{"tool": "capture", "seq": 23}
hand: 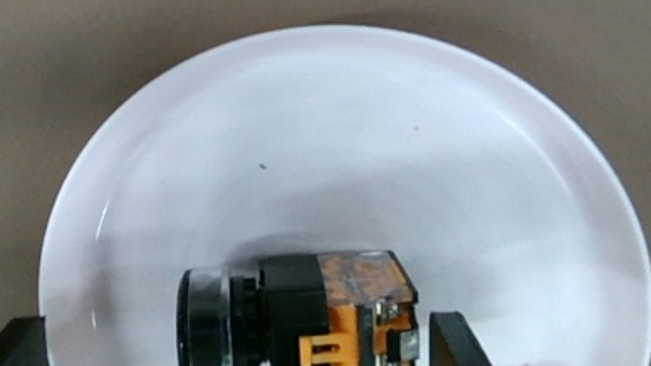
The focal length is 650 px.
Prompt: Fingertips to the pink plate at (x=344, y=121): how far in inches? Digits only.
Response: 2.7

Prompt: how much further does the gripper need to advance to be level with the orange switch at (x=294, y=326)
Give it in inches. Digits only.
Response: 0.5

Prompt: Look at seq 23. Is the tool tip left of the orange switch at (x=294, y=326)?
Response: Yes.

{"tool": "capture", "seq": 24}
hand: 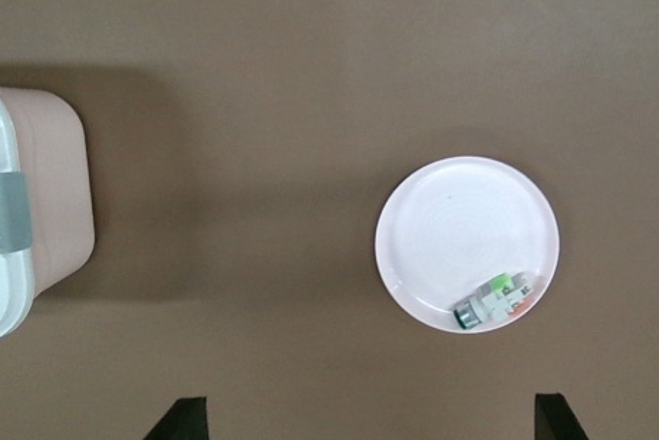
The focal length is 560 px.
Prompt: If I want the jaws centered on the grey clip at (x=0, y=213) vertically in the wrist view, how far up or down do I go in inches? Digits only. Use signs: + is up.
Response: 0.7

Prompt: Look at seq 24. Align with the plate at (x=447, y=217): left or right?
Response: right

